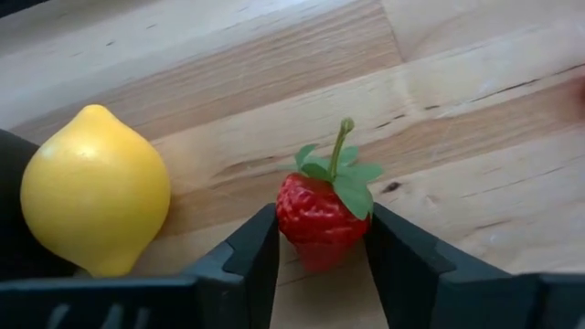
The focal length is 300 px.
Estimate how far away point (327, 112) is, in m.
0.123
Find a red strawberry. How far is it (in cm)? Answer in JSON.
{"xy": [319, 215], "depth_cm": 9.1}
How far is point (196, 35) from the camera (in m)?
0.142
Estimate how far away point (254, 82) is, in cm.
13.1
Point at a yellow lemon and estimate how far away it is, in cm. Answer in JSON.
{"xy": [96, 193], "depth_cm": 9.4}
